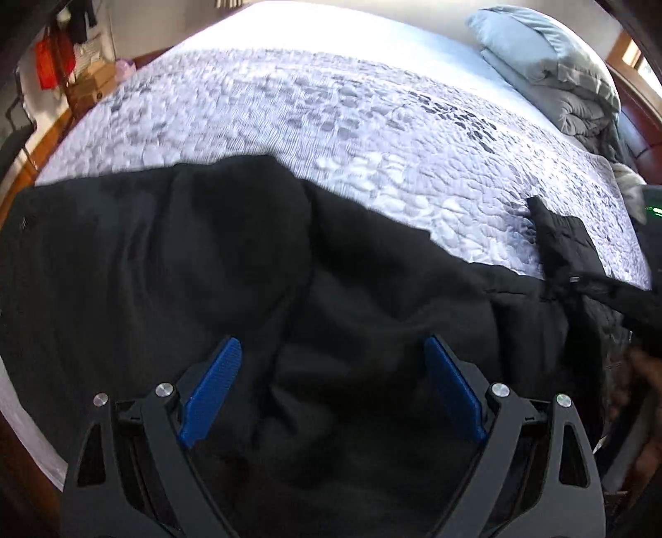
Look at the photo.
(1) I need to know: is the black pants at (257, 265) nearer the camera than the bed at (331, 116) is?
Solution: Yes.
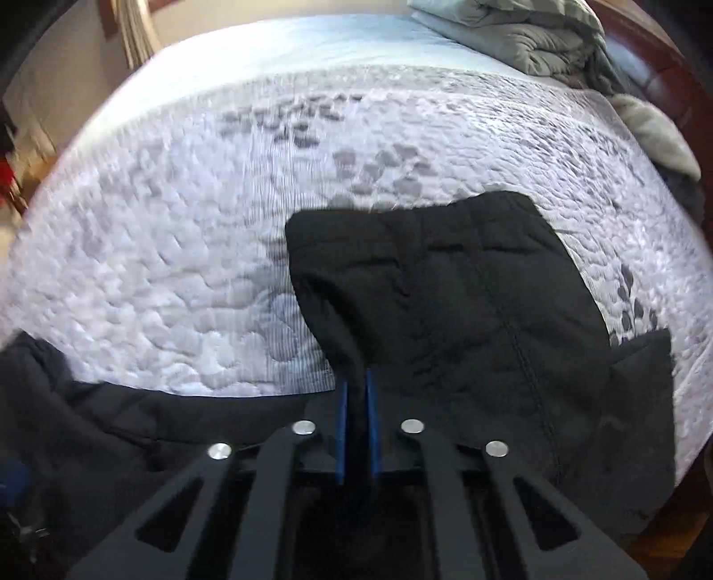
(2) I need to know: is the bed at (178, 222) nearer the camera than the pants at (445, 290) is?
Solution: No.
